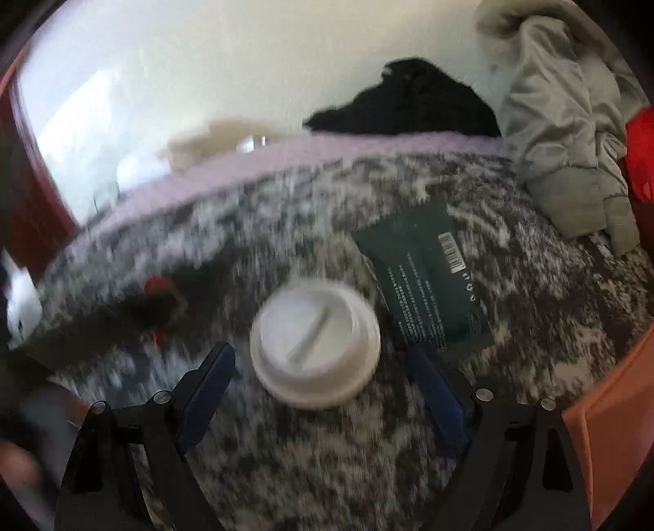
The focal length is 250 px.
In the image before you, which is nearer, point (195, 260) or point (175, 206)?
point (195, 260)

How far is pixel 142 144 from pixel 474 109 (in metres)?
0.643

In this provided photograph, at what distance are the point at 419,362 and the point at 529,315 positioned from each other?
0.278ft

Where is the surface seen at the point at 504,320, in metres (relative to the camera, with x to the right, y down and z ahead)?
(0.103, 0.024, 0.113)

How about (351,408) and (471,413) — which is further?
(351,408)

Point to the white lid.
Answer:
(315, 347)

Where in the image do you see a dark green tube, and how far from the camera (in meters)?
(429, 282), 0.111 meters

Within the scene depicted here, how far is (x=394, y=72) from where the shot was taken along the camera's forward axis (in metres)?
0.314

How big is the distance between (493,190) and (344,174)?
149 millimetres

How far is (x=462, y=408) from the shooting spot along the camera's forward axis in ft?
0.205

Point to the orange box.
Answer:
(613,409)

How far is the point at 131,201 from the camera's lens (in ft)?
1.061

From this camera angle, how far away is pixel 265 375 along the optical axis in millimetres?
103

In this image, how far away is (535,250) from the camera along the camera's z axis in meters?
0.139

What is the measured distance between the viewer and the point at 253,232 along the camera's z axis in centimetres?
19.0

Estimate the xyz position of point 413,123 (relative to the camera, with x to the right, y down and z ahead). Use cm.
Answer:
(13.7, -22.9, 30.7)

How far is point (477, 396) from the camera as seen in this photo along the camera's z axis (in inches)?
2.59

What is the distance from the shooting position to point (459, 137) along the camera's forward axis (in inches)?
11.36

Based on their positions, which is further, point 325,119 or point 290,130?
point 290,130

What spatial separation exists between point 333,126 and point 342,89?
0.108 m
